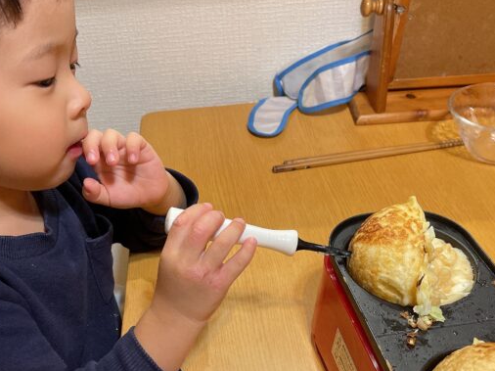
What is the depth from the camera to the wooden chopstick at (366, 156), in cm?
92.0
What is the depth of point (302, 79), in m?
1.052
